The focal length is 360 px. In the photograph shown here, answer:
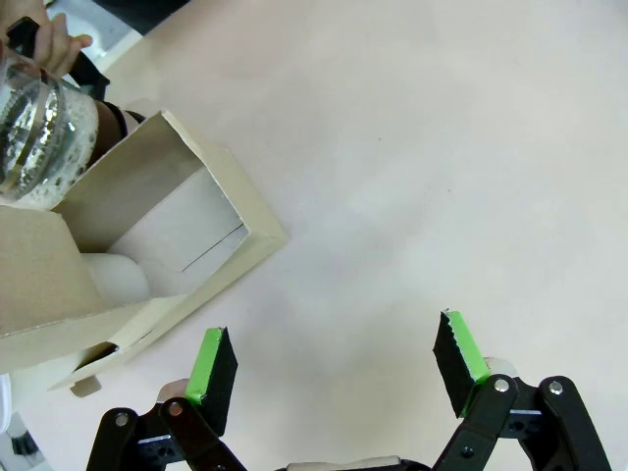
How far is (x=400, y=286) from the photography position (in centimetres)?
23.3

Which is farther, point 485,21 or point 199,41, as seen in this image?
point 199,41

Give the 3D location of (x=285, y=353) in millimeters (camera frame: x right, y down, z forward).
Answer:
(-20, 79, 241)

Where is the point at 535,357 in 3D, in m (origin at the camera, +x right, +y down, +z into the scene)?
(0.162, 0.085, 0.215)

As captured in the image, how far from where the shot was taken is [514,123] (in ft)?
0.745

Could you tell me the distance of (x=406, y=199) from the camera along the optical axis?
23.6cm

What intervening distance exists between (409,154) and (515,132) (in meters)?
0.086

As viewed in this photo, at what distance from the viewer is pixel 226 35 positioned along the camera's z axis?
263 mm

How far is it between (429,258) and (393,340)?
60mm

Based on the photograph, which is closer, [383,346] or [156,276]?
[383,346]

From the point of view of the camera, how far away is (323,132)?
0.810 ft

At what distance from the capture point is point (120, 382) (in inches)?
10.20

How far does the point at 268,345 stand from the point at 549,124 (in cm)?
27.2

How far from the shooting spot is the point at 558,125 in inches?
8.71

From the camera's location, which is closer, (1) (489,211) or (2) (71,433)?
(1) (489,211)

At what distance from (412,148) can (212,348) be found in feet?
0.619

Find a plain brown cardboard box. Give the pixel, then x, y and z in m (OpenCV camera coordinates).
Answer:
(221, 181), at (-0.045, -0.029, 0.169)

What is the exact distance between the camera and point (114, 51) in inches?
53.78
